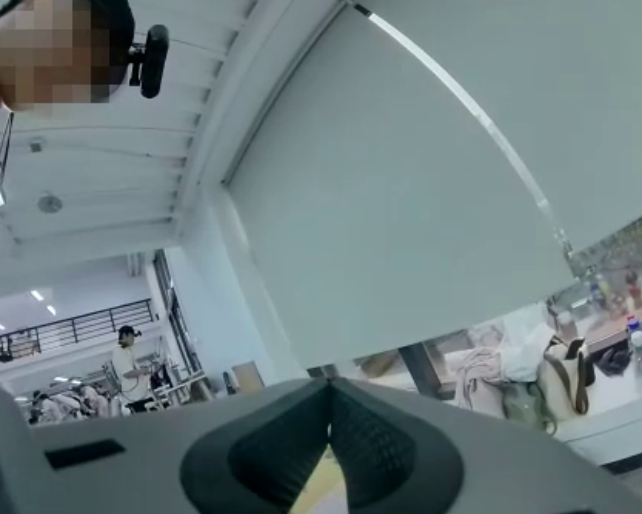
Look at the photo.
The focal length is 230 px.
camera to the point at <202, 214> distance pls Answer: 2.10m
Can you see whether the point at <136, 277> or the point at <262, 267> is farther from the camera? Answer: the point at <136, 277>
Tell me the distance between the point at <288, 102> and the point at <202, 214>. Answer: 1.31m
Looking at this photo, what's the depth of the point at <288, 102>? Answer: 1.38m
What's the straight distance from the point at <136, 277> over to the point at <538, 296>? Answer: 8.50m
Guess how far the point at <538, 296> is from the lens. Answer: 0.63m
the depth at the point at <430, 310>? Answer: 0.94m
